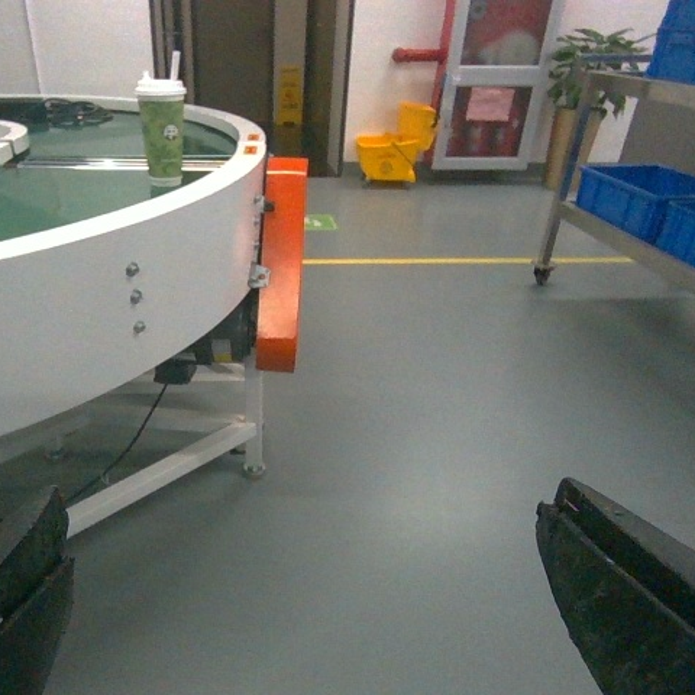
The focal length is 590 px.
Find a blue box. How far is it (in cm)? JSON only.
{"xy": [685, 232], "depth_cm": 187.5}
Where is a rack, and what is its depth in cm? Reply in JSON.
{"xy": [675, 271], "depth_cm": 188.2}
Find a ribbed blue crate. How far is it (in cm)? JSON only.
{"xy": [630, 196], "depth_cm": 210.7}
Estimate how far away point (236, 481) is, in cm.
155.7
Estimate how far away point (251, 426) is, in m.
1.482
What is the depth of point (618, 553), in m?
0.085
